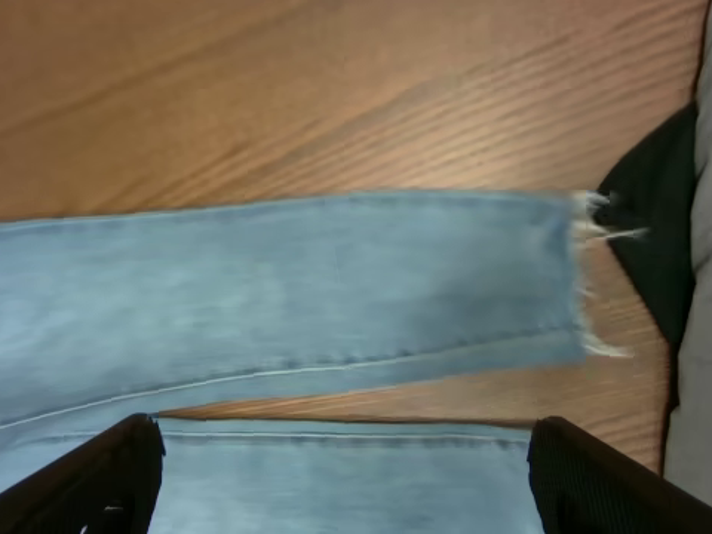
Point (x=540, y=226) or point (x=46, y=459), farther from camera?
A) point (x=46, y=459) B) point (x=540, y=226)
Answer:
A
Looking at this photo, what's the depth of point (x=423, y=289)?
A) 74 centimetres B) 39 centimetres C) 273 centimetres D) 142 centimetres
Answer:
B
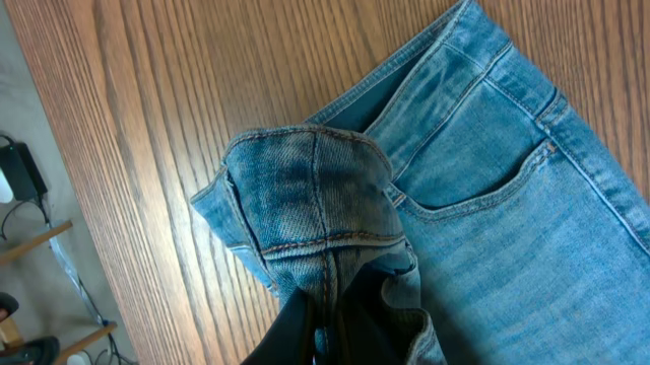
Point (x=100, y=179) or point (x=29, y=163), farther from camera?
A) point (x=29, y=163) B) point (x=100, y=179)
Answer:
A
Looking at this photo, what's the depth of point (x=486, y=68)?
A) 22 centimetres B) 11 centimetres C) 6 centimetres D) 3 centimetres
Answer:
A
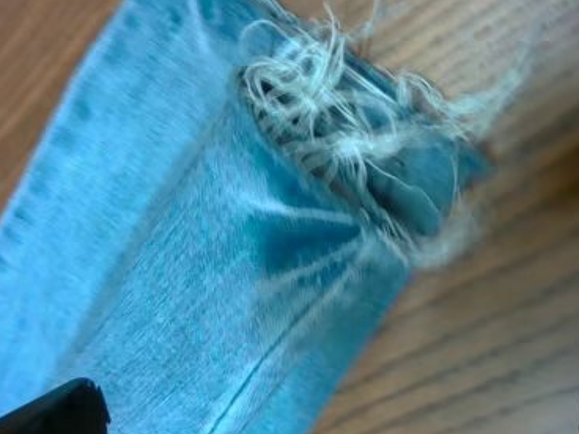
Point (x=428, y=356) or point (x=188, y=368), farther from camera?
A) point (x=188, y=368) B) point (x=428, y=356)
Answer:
A
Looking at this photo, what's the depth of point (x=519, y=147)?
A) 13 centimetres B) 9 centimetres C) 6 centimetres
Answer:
A
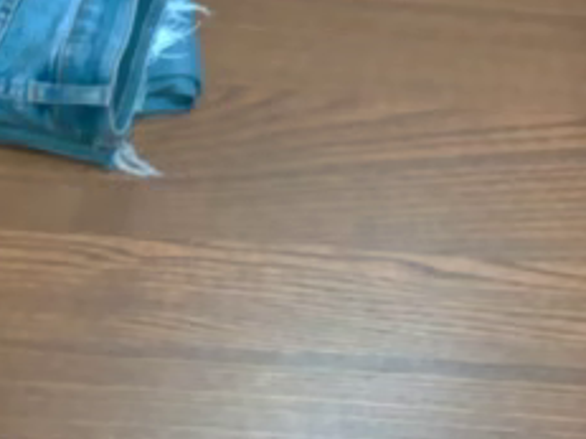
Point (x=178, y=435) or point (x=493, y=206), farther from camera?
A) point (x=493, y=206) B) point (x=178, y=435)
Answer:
A
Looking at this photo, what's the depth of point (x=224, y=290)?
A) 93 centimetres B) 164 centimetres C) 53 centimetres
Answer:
C
